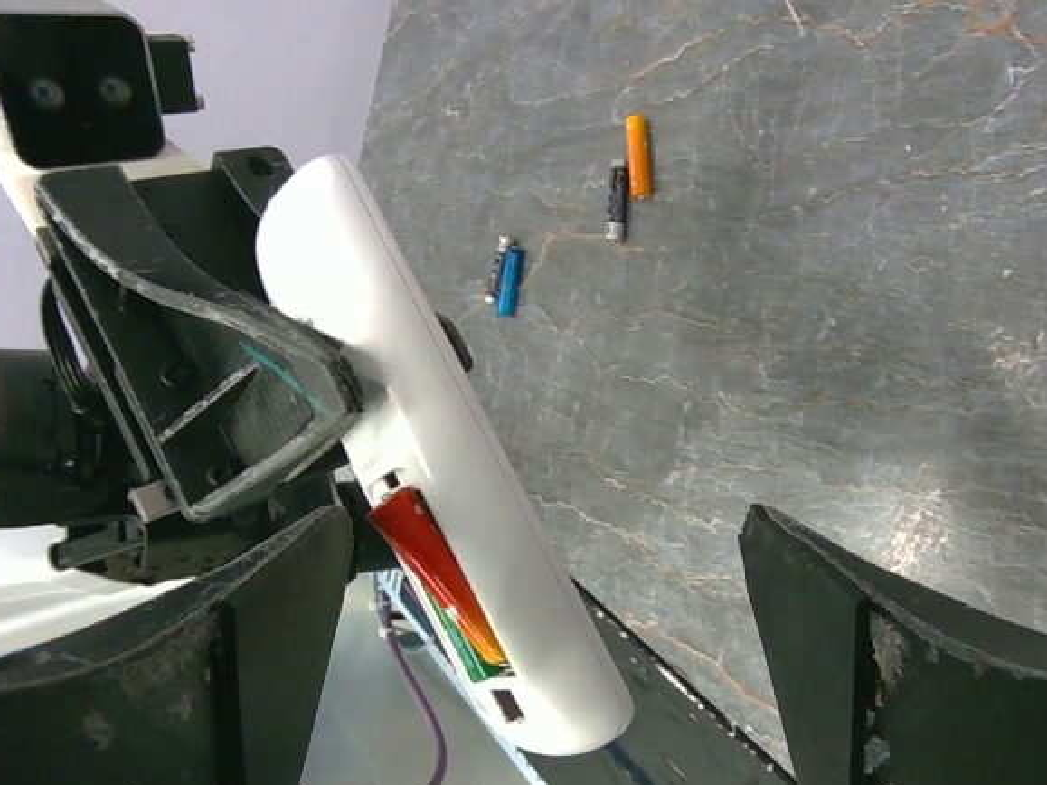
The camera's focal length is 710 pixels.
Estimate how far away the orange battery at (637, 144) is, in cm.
37.6
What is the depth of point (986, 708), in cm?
6.7
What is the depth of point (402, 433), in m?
0.148
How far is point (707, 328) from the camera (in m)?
0.336
